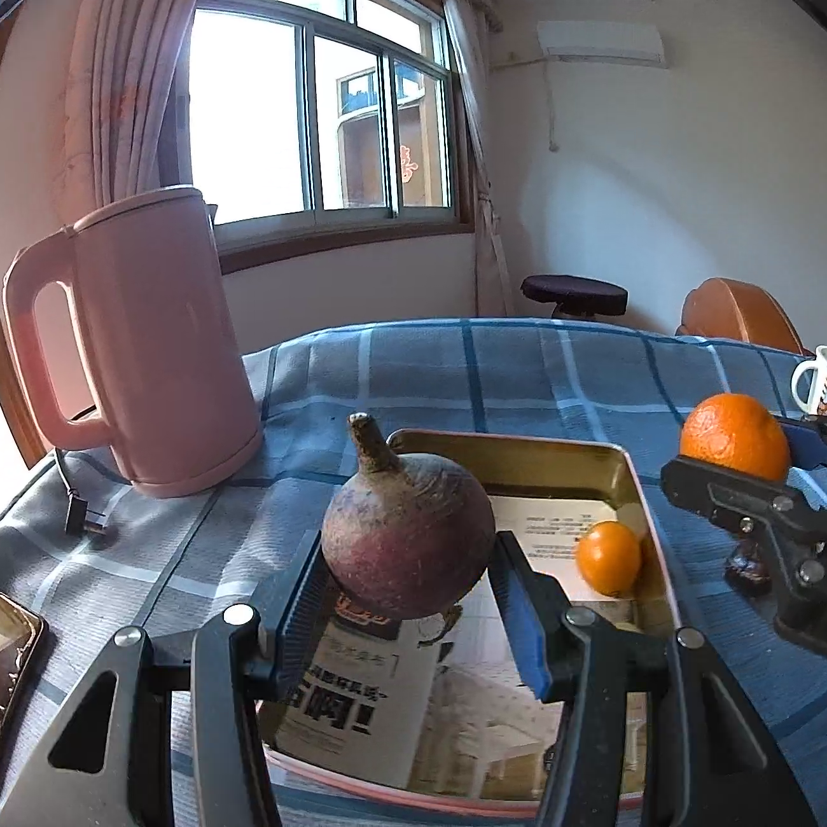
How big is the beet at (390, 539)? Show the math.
Actual size ≈ 4.5 cm
Edge pixels: (356, 602), (437, 455)
Size in pixels = √((437 - 356)² + (602 - 455)²) = 168 px
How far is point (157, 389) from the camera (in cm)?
23.9
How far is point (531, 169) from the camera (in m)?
2.01
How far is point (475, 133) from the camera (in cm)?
174.2
